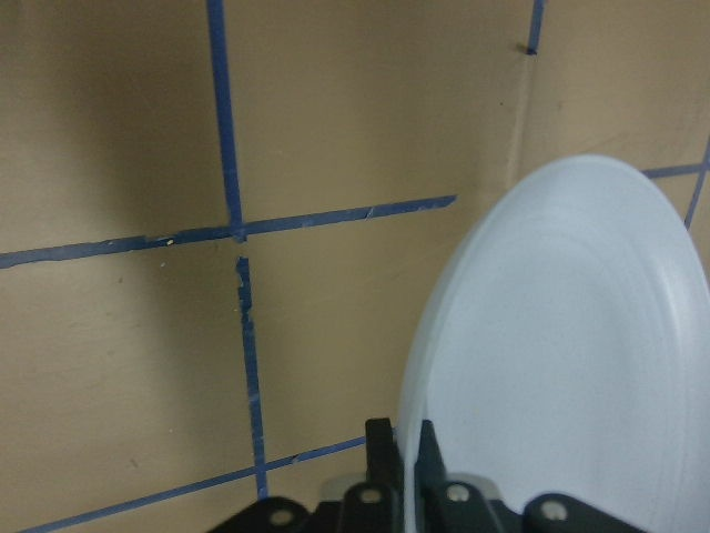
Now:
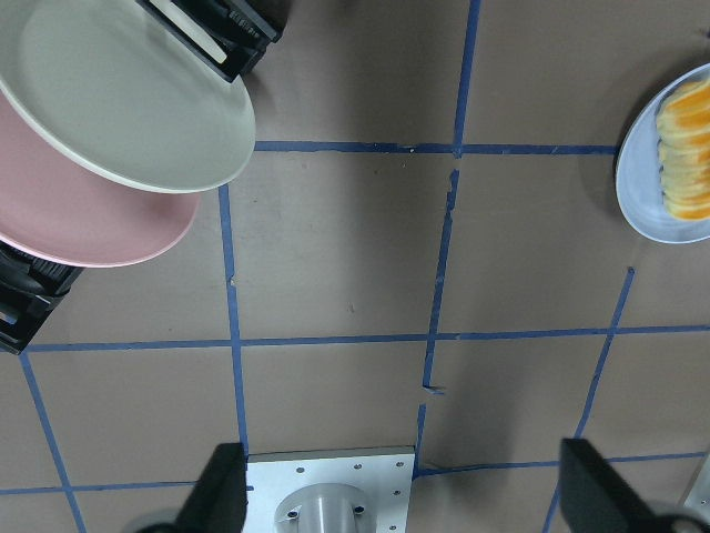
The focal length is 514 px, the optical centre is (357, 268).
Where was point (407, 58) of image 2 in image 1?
[128, 113]
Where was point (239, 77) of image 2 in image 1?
out of view
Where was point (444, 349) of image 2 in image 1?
[280, 478]
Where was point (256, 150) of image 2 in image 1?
out of view
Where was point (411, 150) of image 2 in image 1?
[168, 242]
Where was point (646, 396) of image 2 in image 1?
hidden
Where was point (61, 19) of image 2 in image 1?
out of view
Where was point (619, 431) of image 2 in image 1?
hidden
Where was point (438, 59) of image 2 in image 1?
[178, 111]
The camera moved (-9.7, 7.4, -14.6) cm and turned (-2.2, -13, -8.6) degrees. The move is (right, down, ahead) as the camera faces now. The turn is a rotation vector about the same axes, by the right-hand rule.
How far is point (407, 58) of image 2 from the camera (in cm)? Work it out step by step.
In image 1: (128, 113)
Lens distortion: small
With the camera's turn undone = (128, 113) rotated by (2.2, 13, 8.6) degrees = (280, 80)
Parallax in x = 280 - 407 = -127 px
Pixels from centre = 280 - 357 = -77 px
Depth = (focal length · move right - pixels from centre · move ahead) / parallax = (514 · (-9.7) - (-77) · (-14.6)) / (-127) = (-4985.8 - 1124.2) / (-127) = -6110 / (-127) = 48.1 cm
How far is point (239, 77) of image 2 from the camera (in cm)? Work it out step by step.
In image 1: out of view, so can't triangulate
Estimated depth ≈ 44.8 cm
